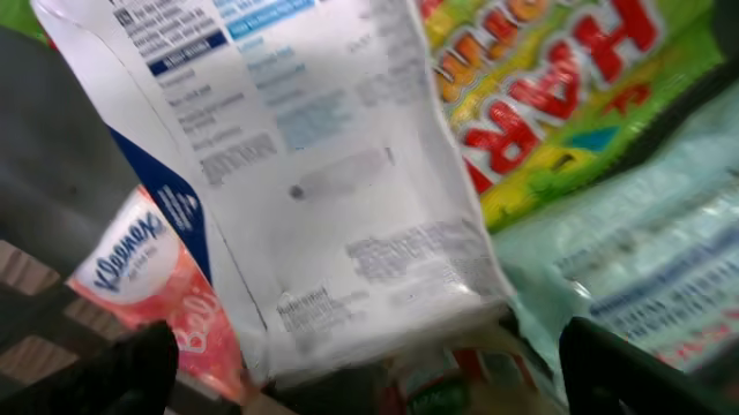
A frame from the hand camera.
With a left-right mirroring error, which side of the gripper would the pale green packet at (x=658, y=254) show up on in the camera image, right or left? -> Left
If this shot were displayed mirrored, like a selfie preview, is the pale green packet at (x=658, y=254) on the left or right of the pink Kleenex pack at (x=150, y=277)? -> Left
